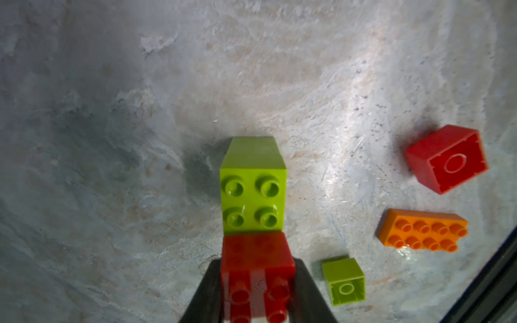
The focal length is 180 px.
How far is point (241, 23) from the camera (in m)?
0.109
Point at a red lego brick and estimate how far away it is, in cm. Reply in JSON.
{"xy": [446, 158], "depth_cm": 12.1}
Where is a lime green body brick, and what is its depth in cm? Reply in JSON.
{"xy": [254, 172], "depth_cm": 8.1}
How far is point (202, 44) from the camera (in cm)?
11.3
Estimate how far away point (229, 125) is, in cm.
13.1
